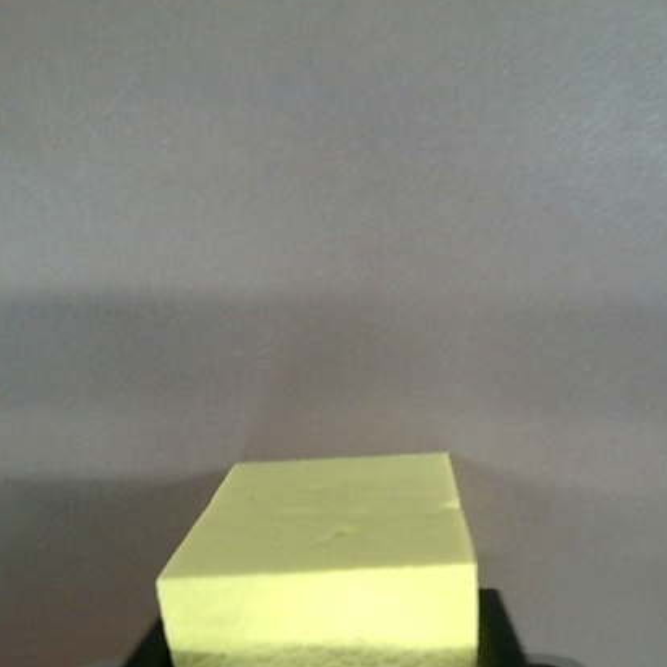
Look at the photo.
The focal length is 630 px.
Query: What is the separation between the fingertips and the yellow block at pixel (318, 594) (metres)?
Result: About 0.054 m straight-line.
